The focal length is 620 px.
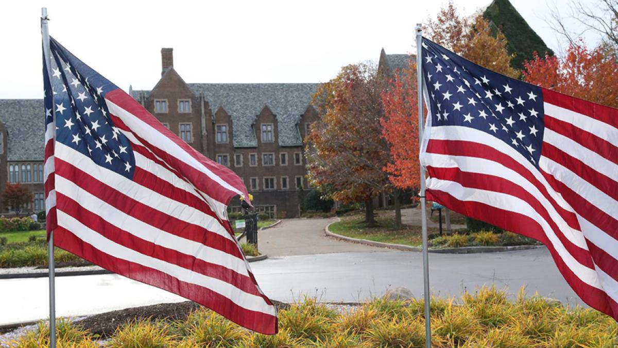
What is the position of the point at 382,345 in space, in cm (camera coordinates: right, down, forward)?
(80, 185, 669)

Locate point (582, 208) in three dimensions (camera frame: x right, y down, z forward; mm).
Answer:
(2313, 288, 5230)

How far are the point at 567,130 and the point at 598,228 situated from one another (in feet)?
2.85

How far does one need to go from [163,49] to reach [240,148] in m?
11.9

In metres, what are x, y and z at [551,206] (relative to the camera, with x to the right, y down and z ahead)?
(2.04, 0.28, 5.18)

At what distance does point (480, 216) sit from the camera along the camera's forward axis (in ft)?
17.4

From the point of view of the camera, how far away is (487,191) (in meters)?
5.32

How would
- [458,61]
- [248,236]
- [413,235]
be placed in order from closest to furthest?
[458,61]
[248,236]
[413,235]

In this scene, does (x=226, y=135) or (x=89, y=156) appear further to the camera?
(x=226, y=135)

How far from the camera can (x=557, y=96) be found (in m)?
5.41

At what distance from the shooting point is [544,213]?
5.15m

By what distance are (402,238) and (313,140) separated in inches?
437

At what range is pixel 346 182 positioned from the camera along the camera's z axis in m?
32.4

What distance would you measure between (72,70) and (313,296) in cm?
728

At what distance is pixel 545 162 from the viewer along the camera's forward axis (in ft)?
17.5

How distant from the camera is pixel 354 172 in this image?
31.7 meters

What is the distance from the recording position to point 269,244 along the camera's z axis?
1056 inches

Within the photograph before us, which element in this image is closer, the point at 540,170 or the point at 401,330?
the point at 540,170

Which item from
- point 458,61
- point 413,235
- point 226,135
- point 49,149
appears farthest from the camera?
point 226,135

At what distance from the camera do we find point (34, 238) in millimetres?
28391

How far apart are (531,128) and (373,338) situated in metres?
2.89

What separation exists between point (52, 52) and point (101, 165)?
3.25 feet

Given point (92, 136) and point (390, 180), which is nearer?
point (92, 136)
